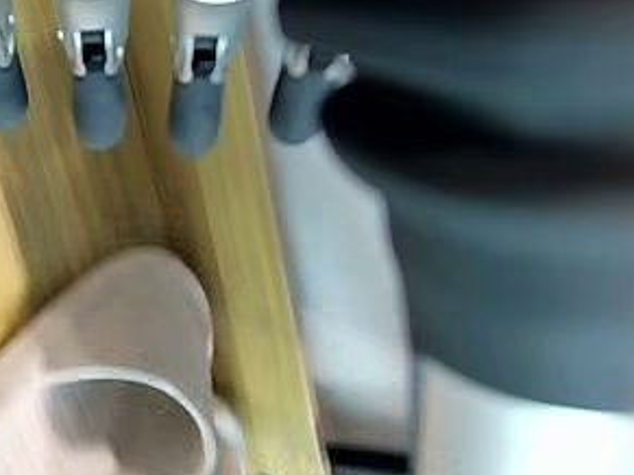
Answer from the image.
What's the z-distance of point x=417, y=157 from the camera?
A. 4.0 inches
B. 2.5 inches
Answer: B. 2.5 inches
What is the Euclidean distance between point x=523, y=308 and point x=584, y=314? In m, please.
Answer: 0.005 meters
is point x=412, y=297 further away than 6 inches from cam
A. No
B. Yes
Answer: A. No
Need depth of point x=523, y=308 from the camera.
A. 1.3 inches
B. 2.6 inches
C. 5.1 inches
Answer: B. 2.6 inches
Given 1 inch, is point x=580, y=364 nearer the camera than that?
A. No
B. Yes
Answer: A. No
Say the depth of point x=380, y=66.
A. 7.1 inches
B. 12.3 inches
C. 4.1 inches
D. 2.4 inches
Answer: D. 2.4 inches
